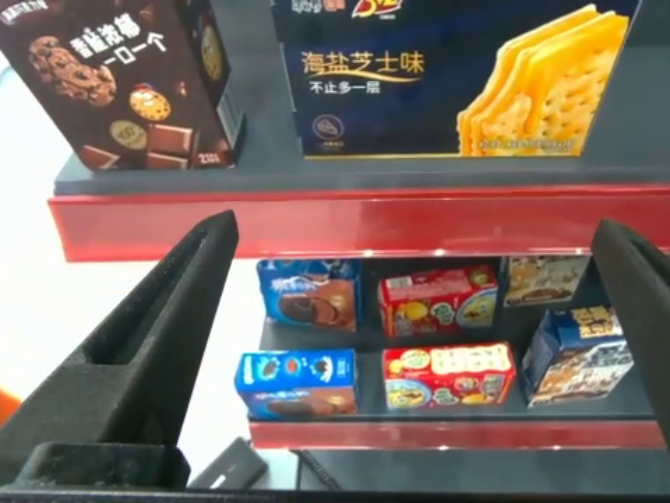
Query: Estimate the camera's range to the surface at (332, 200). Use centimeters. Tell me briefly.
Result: The depth is 24.9 cm.
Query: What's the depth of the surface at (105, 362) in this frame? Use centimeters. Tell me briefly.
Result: I'd say 8.5 cm.
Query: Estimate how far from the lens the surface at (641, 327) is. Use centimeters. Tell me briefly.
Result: That's 9.7 cm.
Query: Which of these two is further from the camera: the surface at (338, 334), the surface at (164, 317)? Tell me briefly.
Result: The surface at (338, 334), by depth.
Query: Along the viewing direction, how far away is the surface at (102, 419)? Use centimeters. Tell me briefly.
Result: Its depth is about 7.3 cm.
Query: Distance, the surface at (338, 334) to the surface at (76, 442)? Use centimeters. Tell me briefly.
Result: Around 50.5 cm.
